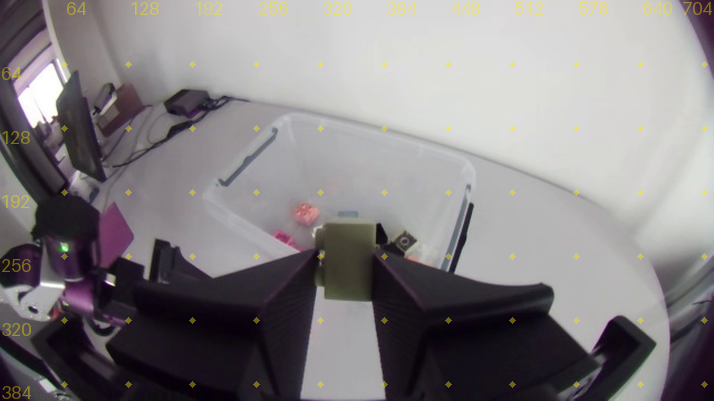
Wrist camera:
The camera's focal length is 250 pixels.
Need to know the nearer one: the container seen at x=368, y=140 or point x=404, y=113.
the container seen at x=368, y=140

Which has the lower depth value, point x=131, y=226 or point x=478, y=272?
point x=478, y=272

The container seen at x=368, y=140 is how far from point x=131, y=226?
approx. 63 cm

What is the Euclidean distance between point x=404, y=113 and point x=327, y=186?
approx. 28 cm

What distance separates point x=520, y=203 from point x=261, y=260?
approx. 50 cm

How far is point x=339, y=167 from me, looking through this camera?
approx. 38 cm

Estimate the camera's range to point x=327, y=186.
approx. 42 cm

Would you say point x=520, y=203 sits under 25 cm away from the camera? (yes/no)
no

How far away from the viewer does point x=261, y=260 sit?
approx. 41 cm

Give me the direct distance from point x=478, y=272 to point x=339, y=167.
approx. 28 cm

